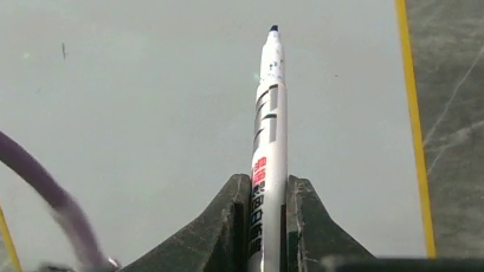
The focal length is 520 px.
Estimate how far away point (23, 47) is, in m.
0.379
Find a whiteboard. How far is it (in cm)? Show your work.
Location: (103, 49)
Opposite edges: (4, 130), (413, 77)
Apparent size = √((413 − 4)² + (130 − 77)²) = 412 px
Physical size ≈ 31.2 cm
Depth = focal length × physical size ÷ apparent size = 520 × 31.2 ÷ 412 = 39.4 cm
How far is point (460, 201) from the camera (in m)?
0.451
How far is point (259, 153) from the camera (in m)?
0.146
